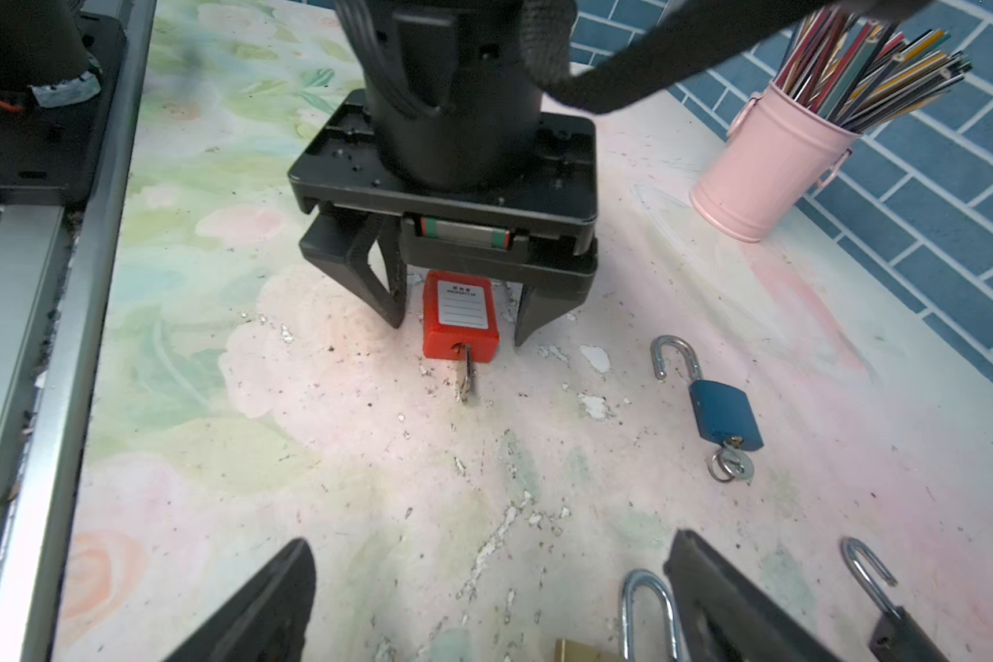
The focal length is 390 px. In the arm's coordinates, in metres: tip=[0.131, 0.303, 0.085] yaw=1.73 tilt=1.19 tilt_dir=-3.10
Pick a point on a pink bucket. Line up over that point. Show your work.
Pink bucket: at (783, 147)
Where the gripper would land: (426, 606)
Error right in the picture ≈ 0.280 m
Error up in the picture ≈ 0.327 m
Picture right, in the arm's axes = (cos(yaw), sin(yaw)) = (cos(1.73), sin(1.73)) = (-0.159, 0.987)
Picture up, in the arm's axes = (-sin(yaw), cos(yaw)) = (-0.987, -0.159)
Move = error right × picture right + error up × picture up = 0.280 × (-0.159, 0.987) + 0.327 × (-0.987, -0.159) = (-0.367, 0.224) m
New position = tip + move = (0.131, 0.303) + (-0.367, 0.224) = (-0.236, 0.527) m
Distance to move = √((-0.367)² + 0.224²) = 0.430 m
Lined up before moving (within 0.02 m)? 0.430 ≥ 0.02, so no
